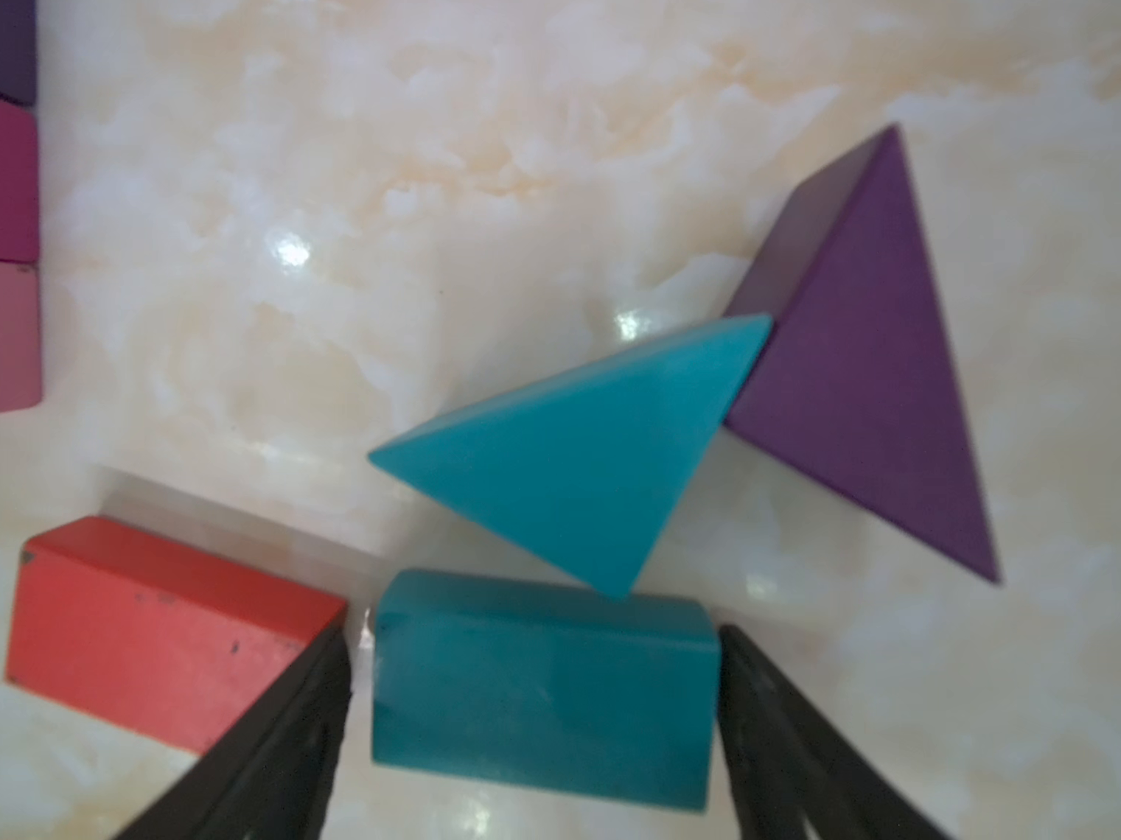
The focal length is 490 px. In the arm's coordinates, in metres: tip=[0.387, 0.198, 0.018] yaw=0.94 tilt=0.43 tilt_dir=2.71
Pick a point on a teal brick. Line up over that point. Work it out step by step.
Teal brick: at (543, 692)
Where the gripper would land: (532, 662)
Gap right in the image ≈ 0.003 m
Gap up in the image ≈ 0.000 m
Image right, in the arm's axes = (cos(yaw), sin(yaw)) = (cos(0.94), sin(0.94)) = (0.590, 0.808)
Image up, in the arm's axes = (-sin(yaw), cos(yaw)) = (-0.808, 0.590)
Move = gap right × image right + gap up × image up = 0.003 × (0.590, 0.808) + 0.000 × (-0.808, 0.590) = (0.002, 0.002) m
Target = tip + move = (0.387, 0.198) + (0.002, 0.002) = (0.389, 0.200) m
Length of the move = √(0.002² + 0.002²) = 0.003 m
Lined up before moving (within 0.02 m)? 0.003 < 0.02, so yes
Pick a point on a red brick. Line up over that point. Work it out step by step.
Red brick: at (161, 628)
Where the gripper would land: (532, 662)
Gap right in the image ≈ -0.070 m
Gap up in the image ≈ 0.007 m
Image right, in the arm's axes = (cos(yaw), sin(yaw)) = (cos(0.94), sin(0.94)) = (0.590, 0.808)
Image up, in the arm's axes = (-sin(yaw), cos(yaw)) = (-0.808, 0.590)
Move = gap right × image right + gap up × image up = -0.070 × (0.590, 0.808) + 0.007 × (-0.808, 0.590) = (-0.047, -0.052) m
Target = tip + move = (0.387, 0.198) + (-0.047, -0.052) = (0.340, 0.146) m
Length of the move = √((-0.047)² + (-0.052)²) = 0.070 m
Lined up before moving (within 0.02 m)? 0.070 ≥ 0.02, so no
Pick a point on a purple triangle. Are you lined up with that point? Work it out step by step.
Purple triangle: at (865, 360)
Where the gripper would land: (532, 662)
Gap right in the image ≈ 0.045 m
Gap up in the image ≈ 0.055 m
Image right, in the arm's axes = (cos(yaw), sin(yaw)) = (cos(0.94), sin(0.94)) = (0.590, 0.808)
Image up, in the arm's axes = (-sin(yaw), cos(yaw)) = (-0.808, 0.590)
Move = gap right × image right + gap up × image up = 0.045 × (0.590, 0.808) + 0.055 × (-0.808, 0.590) = (-0.018, 0.069) m
Target = tip + move = (0.387, 0.198) + (-0.018, 0.069) = (0.369, 0.267) m
Length of the move = √((-0.018)² + 0.069²) = 0.071 m
Lined up (within 0.02 m)? 0.071 ≥ 0.02, so no
